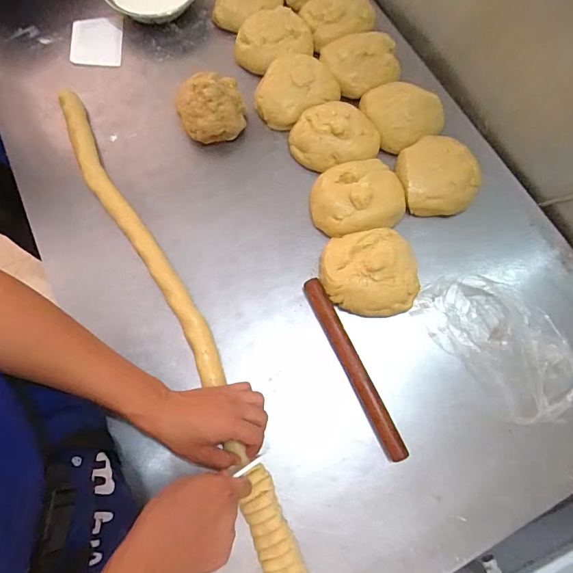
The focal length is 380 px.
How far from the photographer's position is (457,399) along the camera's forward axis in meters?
0.554

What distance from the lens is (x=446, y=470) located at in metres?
0.525

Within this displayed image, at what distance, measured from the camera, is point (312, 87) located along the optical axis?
2.218 feet

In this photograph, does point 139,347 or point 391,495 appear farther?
point 139,347

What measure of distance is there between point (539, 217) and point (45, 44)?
962 mm

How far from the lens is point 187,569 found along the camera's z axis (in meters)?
0.355

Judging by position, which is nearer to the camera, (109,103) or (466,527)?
(466,527)

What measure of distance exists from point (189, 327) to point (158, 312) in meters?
0.057

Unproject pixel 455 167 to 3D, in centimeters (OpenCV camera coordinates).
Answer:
(27.2, -19.2, 61.6)

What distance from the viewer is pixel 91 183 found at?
0.634 meters

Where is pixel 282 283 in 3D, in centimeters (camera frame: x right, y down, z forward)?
(-0.7, -0.5, 60.8)

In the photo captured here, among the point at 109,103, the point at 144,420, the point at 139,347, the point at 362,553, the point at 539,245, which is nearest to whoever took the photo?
the point at 144,420

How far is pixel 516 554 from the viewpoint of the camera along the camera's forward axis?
0.615 m

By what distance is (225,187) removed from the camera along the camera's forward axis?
2.158 feet

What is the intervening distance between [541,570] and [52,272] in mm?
891

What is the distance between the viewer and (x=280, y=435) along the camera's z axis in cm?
53.8

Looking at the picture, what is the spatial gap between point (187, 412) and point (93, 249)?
0.345 meters

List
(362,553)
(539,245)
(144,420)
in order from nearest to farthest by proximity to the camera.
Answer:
(144,420) < (362,553) < (539,245)

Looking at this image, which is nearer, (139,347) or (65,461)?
(65,461)

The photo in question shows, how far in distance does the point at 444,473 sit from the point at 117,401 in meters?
0.436

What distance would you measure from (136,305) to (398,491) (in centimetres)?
45.9

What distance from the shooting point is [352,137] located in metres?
0.629

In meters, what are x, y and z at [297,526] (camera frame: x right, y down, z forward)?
(0.014, 0.316, 0.502)
